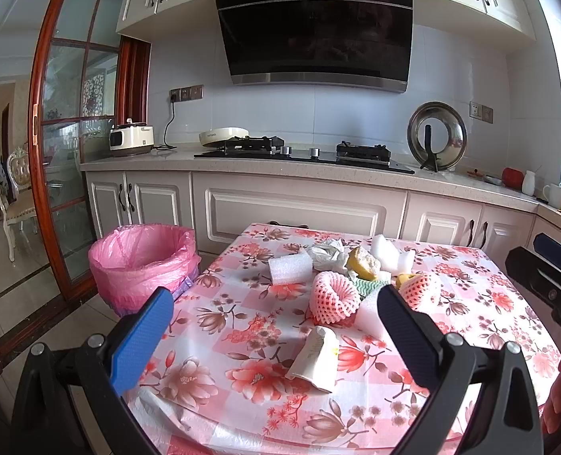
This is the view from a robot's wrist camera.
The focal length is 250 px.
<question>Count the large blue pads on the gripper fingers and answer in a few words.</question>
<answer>Two blue pads</answer>
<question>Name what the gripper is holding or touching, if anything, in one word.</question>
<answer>Nothing</answer>
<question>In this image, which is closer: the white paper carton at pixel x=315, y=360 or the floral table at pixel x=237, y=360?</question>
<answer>The white paper carton</answer>
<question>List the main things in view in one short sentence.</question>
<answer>There is a table with a floral cover, several crumpled and white items on it, a pink-lined bin, a stove, a range hood, a counter with cabinets and a glass-paned door.</answer>
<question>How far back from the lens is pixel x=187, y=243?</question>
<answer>Approx. 46.5cm</answer>
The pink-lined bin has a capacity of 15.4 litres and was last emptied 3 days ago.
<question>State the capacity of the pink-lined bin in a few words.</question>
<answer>15.4 litres</answer>
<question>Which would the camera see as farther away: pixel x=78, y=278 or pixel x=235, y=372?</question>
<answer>Pixel x=78, y=278</answer>
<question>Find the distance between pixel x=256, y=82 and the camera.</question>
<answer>Approx. 110.6cm</answer>
